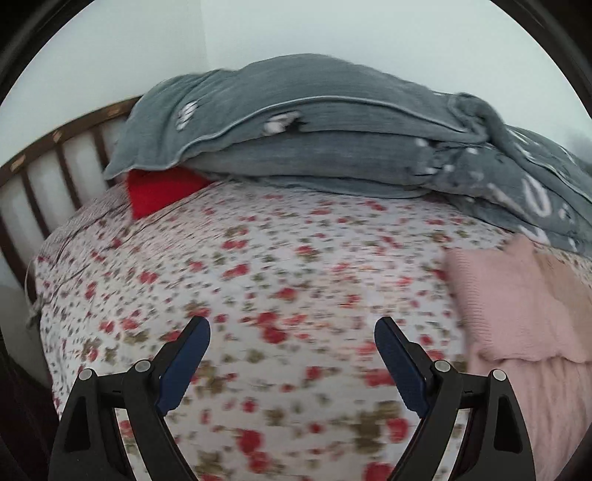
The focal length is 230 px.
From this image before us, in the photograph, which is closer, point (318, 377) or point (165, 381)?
point (165, 381)

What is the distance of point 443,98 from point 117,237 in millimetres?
761

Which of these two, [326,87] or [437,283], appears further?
[326,87]

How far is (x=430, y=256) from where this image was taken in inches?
10.37

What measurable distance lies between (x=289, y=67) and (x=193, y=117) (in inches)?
8.99

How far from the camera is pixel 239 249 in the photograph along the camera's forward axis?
0.31m

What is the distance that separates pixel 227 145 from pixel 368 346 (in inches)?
16.39

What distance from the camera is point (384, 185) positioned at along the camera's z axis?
389 mm

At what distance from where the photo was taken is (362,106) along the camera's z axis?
301mm

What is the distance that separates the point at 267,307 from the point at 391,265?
0.15m

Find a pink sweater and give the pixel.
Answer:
(518,303)

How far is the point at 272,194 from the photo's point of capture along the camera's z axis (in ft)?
1.52

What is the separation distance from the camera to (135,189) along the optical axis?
491mm

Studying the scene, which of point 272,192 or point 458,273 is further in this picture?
point 272,192

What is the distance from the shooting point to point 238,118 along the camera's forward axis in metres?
0.35

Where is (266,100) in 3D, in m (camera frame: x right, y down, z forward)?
(-0.046, -0.277, 0.333)

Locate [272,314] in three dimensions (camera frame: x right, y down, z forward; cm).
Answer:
(-1.9, 5.6, 21.8)

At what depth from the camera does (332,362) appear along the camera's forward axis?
169 millimetres

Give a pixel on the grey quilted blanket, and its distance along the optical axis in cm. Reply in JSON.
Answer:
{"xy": [314, 148], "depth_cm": 36.7}

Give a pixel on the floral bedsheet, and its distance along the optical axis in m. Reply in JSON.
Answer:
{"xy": [259, 281], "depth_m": 0.257}
